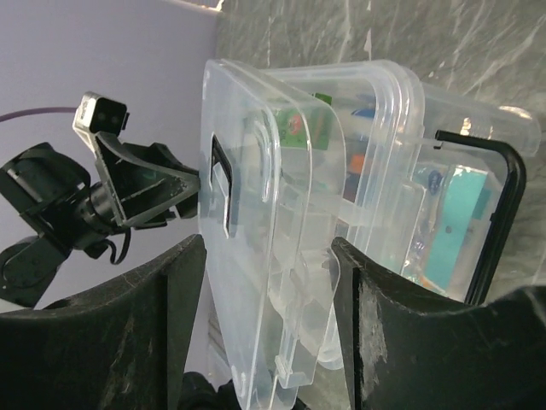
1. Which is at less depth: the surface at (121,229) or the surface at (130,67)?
the surface at (121,229)
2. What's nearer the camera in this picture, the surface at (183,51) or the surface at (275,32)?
the surface at (275,32)
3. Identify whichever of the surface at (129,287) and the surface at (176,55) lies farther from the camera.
the surface at (176,55)
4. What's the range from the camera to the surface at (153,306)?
around 8.8 centimetres
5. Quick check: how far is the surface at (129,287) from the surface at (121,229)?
around 30.0 centimetres
